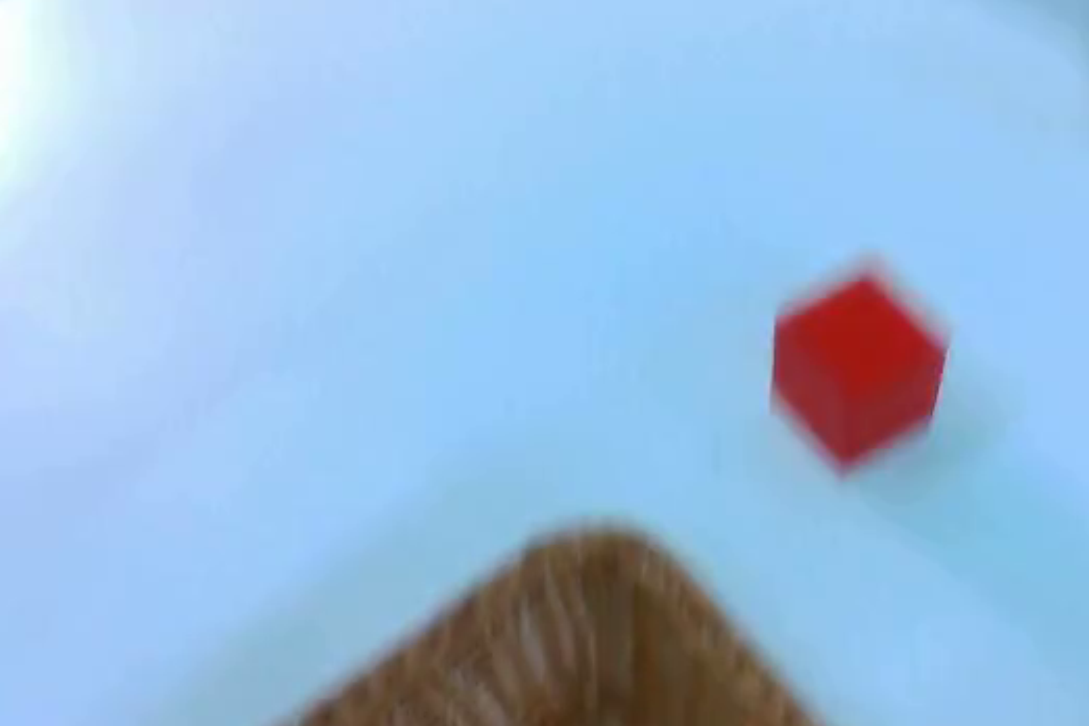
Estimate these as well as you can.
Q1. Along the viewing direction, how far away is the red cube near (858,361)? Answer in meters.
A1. From the viewpoint of this photo, the red cube near (858,361) is 0.474 meters away.

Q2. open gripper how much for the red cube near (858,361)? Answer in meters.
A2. The real width of the red cube near (858,361) is roughly 0.064 meters.

